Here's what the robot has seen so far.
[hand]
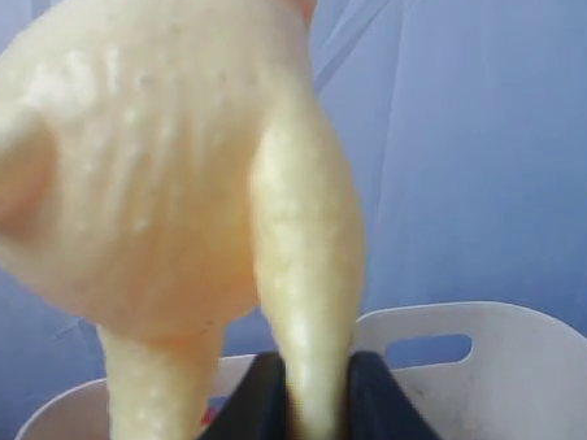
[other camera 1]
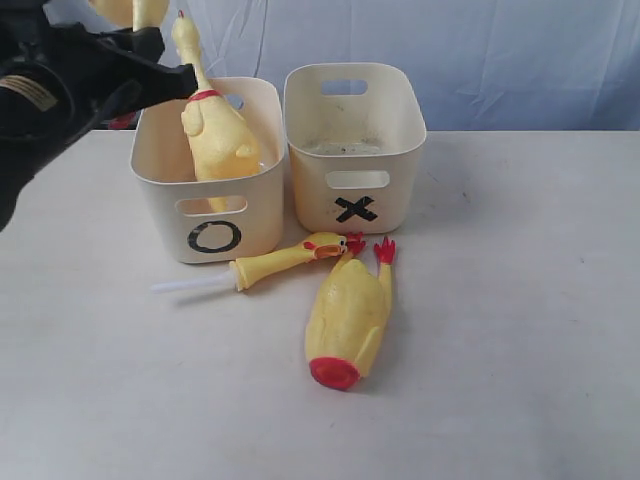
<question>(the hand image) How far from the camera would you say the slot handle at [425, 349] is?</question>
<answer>58.9 cm</answer>
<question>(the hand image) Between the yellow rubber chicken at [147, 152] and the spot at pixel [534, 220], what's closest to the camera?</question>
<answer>the yellow rubber chicken at [147, 152]</answer>
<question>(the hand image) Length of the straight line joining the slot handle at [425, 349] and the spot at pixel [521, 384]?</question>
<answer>11.1 cm</answer>
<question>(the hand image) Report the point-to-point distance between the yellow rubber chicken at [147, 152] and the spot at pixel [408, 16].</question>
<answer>51.0 cm</answer>
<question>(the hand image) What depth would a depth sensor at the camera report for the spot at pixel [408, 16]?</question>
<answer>56.2 cm</answer>
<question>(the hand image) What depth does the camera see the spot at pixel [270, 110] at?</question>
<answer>10.3 cm</answer>
